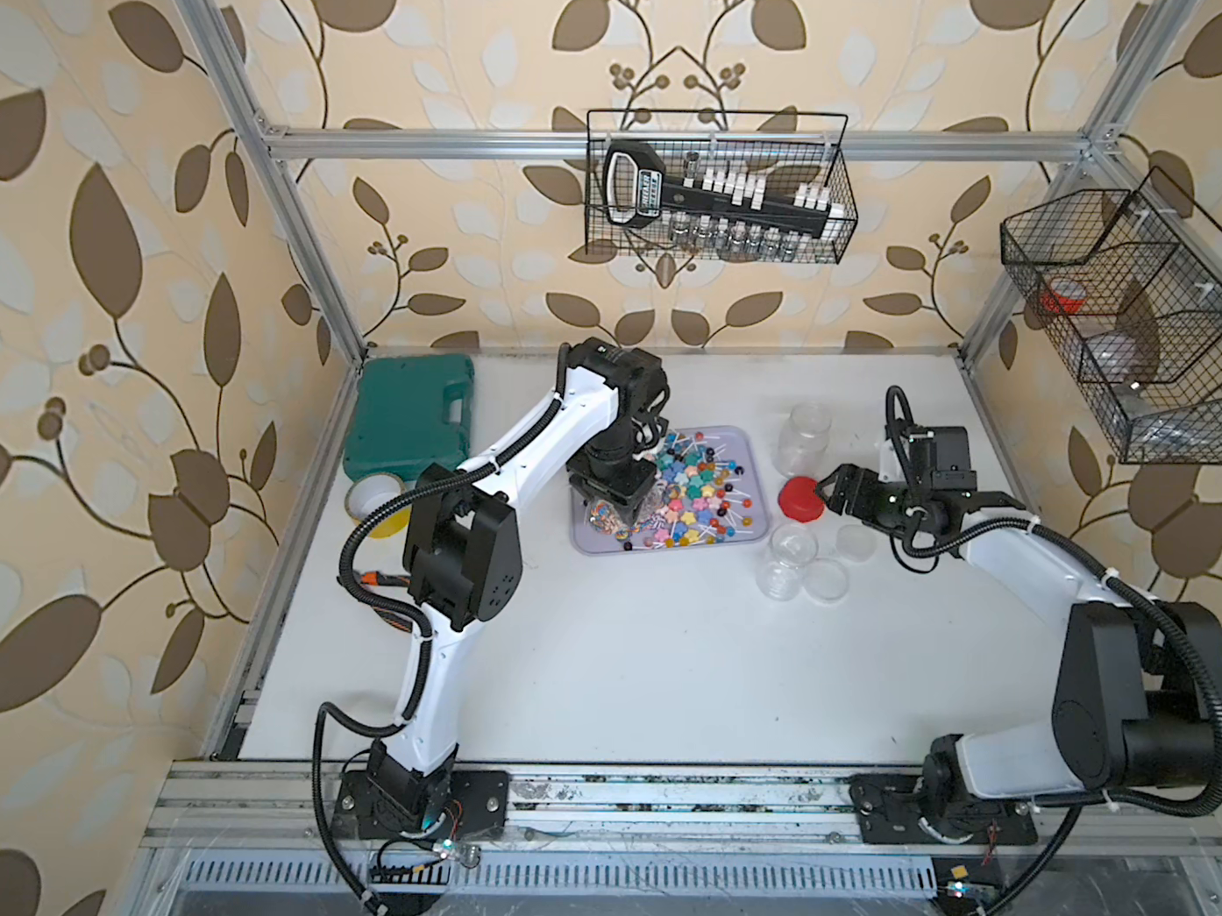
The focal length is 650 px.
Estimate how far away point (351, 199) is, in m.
1.025
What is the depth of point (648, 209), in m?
0.895
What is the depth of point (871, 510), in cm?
81.8
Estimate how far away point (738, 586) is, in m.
0.940
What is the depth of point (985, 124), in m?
0.929
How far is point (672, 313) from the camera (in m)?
1.199
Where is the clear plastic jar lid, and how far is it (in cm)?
(825, 578), 95.0 cm
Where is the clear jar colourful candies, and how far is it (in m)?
(793, 546), 0.861 m
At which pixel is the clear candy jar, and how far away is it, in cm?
(803, 439), 97.5 cm
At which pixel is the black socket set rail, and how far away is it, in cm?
(637, 184), 86.7 cm
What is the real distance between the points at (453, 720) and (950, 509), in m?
0.552
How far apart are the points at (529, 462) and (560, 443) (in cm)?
4.1
